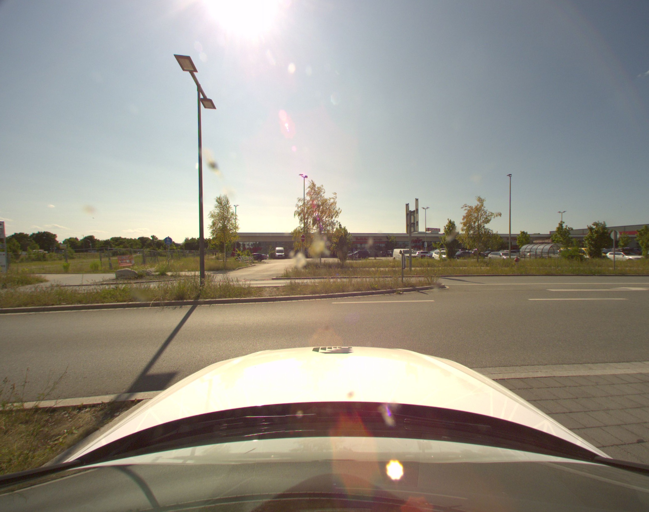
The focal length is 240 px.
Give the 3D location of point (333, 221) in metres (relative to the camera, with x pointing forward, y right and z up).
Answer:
(21.77, 0.36, 2.93)

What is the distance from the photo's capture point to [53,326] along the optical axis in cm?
513

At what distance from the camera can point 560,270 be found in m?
15.3

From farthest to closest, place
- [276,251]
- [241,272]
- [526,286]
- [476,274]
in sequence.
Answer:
1. [276,251]
2. [241,272]
3. [476,274]
4. [526,286]

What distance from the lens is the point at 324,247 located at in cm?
2122

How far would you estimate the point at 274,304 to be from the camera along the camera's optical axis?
695 centimetres

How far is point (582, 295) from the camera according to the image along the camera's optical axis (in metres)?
7.82

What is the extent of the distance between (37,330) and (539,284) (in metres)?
16.0

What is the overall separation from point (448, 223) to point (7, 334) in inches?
1251

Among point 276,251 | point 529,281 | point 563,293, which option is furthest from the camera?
point 276,251

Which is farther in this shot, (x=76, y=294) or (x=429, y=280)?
(x=429, y=280)

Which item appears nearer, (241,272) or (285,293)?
(285,293)

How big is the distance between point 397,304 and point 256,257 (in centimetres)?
4077

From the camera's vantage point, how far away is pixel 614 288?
919cm

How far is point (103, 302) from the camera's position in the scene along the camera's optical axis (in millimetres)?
6991

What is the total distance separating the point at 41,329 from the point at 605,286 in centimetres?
1787

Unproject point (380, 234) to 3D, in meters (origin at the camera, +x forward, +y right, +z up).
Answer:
(67.01, 14.31, 5.60)

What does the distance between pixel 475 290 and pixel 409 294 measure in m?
2.91

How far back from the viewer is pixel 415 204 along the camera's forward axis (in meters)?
15.2

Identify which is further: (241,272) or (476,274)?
(241,272)

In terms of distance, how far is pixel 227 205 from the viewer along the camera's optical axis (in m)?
22.1

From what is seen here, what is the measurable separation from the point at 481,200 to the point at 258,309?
2366cm

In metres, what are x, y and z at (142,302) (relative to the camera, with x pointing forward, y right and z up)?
(6.83, -5.25, -1.32)
